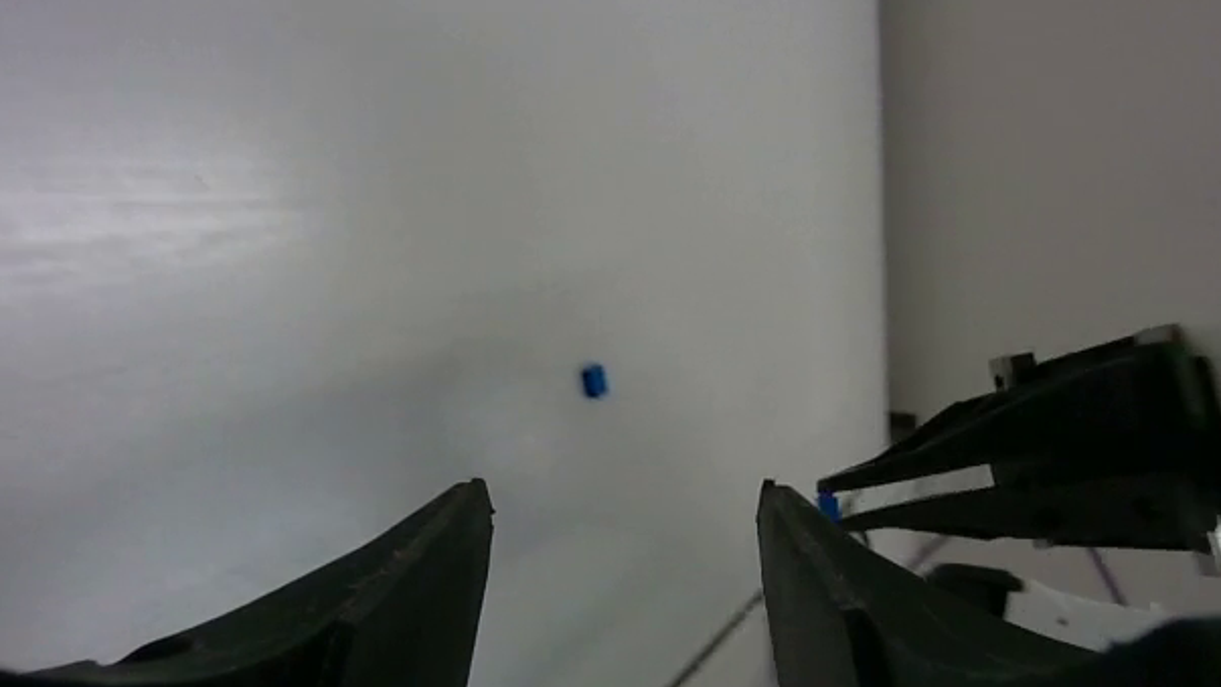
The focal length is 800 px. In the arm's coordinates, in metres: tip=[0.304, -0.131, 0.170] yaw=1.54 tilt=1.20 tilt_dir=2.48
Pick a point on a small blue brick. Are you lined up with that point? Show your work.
Small blue brick: pixel (592, 375)
Spot straight below the gripper: (182, 461)
Gap right in the image ~ 0.201 m
Gap up in the image ~ 0.028 m
Image right, in the arm's axes = (cos(yaw), sin(yaw)) = (cos(1.54), sin(1.54)) = (0.031, 1.000)
Image up, in the arm's axes = (-sin(yaw), cos(yaw)) = (-1.000, 0.031)
Move = gap right * image right + gap up * image up = 0.201 * (0.031, 1.000) + 0.028 * (-1.000, 0.031) = (-0.022, 0.202) m
Target = tip + move = (0.304, -0.131) + (-0.022, 0.202) = (0.282, 0.071) m
Length of the move = sqrt((-0.022)**2 + 0.202**2) = 0.203 m
Lined up (within 0.02 m)? 0.203 >= 0.02, so no
